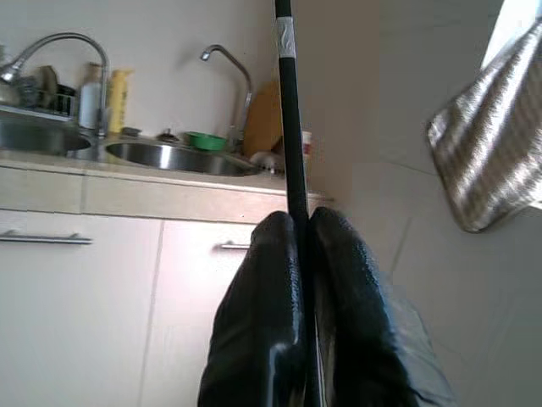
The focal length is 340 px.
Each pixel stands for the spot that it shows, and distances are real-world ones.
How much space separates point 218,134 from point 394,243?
0.795 m

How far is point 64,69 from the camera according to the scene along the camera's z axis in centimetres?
101.4

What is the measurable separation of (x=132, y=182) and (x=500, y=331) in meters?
0.637

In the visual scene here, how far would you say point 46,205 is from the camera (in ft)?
1.948

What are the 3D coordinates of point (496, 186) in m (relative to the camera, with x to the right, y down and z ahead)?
(0.317, -0.018, 0.480)

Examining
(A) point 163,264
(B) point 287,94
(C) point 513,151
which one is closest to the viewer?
(B) point 287,94

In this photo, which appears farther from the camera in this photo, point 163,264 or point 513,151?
point 163,264

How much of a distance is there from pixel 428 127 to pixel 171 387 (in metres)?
0.785

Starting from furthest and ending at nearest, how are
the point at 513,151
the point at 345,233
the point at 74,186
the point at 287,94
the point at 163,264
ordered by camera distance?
1. the point at 163,264
2. the point at 74,186
3. the point at 513,151
4. the point at 287,94
5. the point at 345,233

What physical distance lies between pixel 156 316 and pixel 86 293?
150 mm

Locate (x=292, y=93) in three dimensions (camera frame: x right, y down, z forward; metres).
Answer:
(0.006, -0.031, 0.102)

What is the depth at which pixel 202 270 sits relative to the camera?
29.53 inches

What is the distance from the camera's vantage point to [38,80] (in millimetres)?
977

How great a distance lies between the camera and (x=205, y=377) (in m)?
0.061

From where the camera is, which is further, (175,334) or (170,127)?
(170,127)

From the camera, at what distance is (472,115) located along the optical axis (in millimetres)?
525

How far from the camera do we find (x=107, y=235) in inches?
25.29

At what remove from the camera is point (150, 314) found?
729 millimetres

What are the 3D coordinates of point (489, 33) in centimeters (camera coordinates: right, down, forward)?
(33.2, -25.2, 52.1)

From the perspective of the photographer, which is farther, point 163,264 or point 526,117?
point 163,264

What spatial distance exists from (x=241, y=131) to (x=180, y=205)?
1.871 ft

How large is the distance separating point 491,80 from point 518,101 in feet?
0.159

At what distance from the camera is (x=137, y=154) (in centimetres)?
102.9
